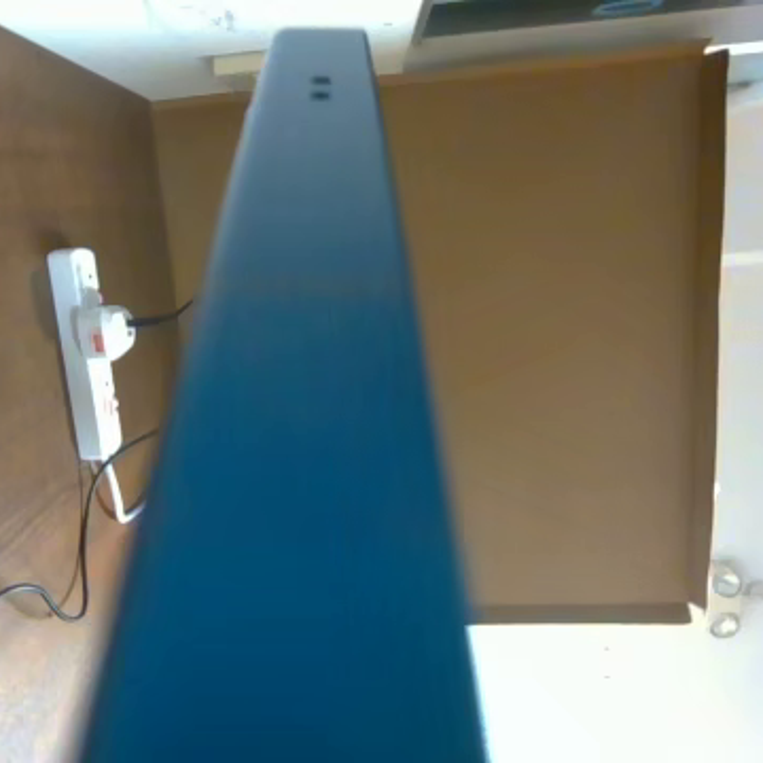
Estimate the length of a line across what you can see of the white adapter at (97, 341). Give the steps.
Physical size ≈ 20.3 cm
Opposite edges: (83, 248), (114, 449)
Size in the image = sqrt((114 - 83)^2 + (449 - 248)^2) = 203 px
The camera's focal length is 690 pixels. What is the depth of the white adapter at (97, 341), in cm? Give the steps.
Distance from the camera = focal length * physical size / size in the image = 690 * 20.3 / 203 = 69.0 cm
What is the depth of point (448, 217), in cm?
98.8
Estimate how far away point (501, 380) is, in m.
1.024
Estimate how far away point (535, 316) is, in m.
1.002
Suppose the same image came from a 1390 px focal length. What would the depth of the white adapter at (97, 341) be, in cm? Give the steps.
Distance from the camera = focal length * physical size / size in the image = 1390 * 20.3 / 203 = 139.0 cm
